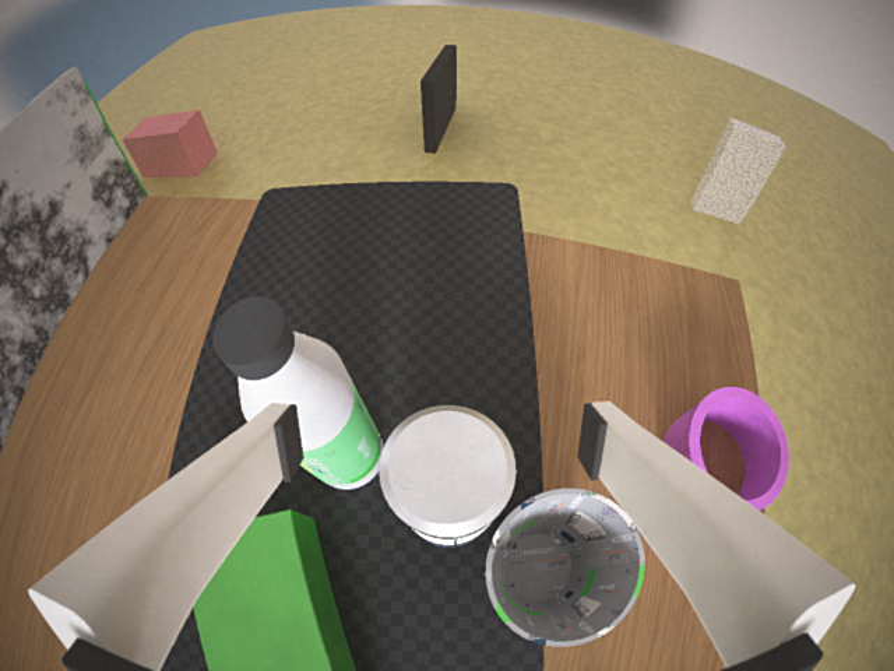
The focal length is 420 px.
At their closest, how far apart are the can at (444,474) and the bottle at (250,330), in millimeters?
30

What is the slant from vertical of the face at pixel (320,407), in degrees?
23

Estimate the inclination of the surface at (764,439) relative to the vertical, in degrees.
0

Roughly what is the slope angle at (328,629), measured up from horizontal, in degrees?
90

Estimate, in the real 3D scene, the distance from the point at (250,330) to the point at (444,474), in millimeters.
90

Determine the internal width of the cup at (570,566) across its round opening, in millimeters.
75

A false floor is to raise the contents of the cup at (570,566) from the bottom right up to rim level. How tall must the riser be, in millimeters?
78

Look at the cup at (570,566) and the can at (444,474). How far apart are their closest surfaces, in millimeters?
5

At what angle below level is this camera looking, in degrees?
59

